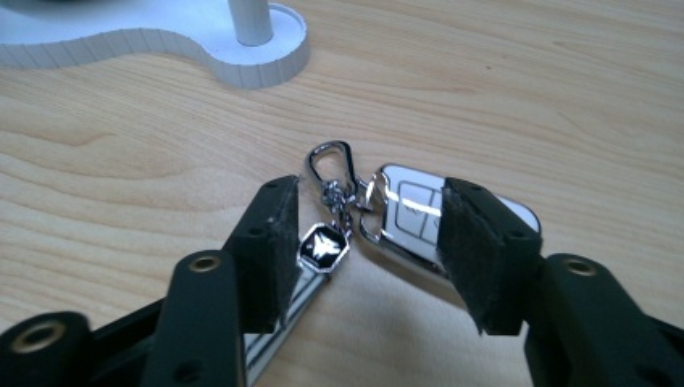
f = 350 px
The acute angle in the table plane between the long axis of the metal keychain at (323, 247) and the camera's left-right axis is 89 deg.
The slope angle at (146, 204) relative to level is 0 deg.
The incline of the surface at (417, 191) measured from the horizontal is 3 deg.
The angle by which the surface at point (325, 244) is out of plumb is 84 deg.
